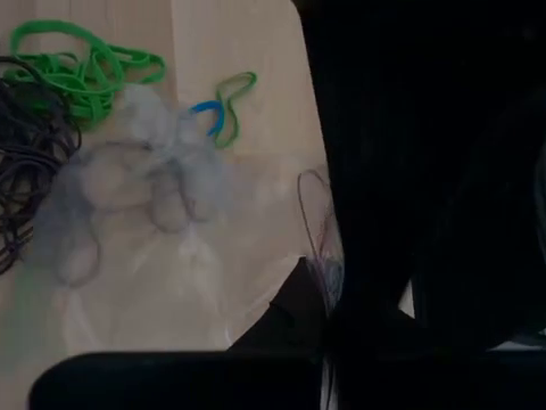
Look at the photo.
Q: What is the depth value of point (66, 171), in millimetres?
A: Roughly 238 millimetres.
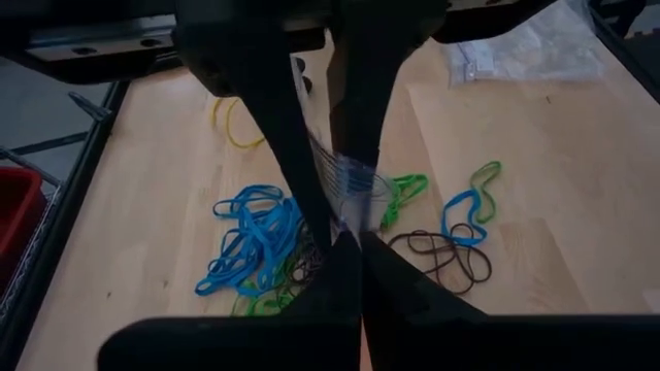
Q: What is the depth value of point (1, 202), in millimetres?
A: Roughly 1090 millimetres.
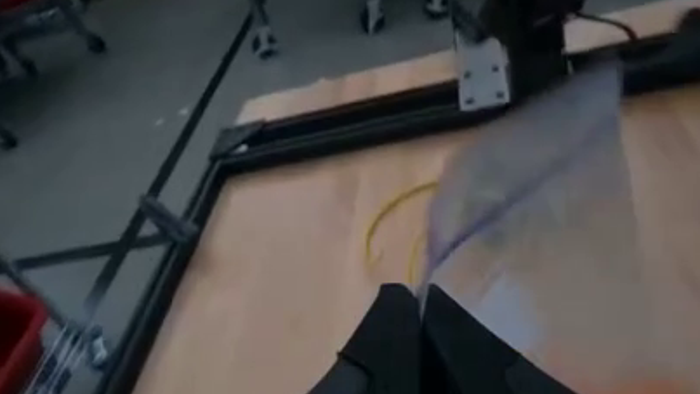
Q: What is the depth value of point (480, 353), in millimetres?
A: Roughly 75 millimetres.
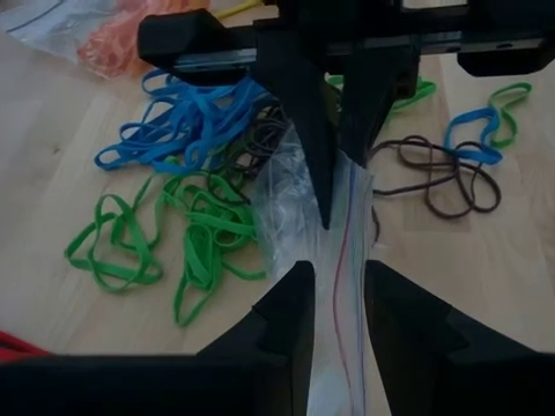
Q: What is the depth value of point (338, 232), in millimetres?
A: Roughly 164 millimetres.
